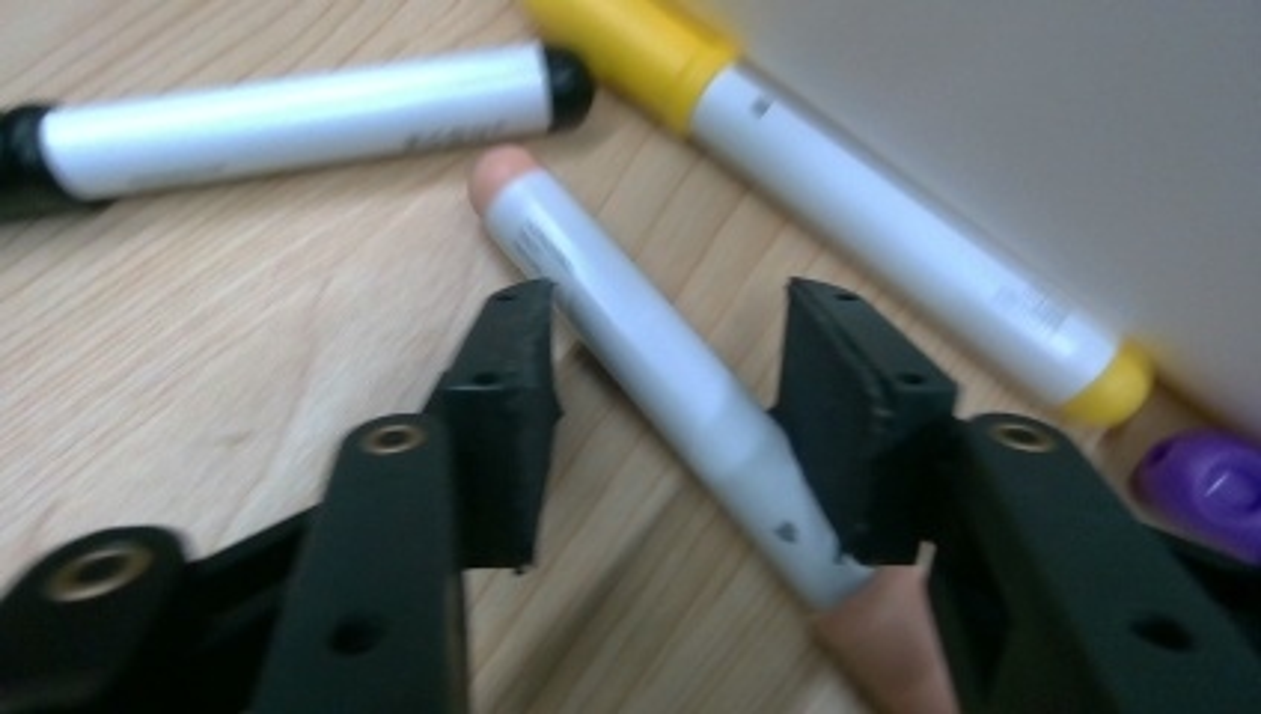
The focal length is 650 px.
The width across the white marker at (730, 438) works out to 0.014m.
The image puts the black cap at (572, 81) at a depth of 0.117m.
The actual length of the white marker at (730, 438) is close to 0.092m.
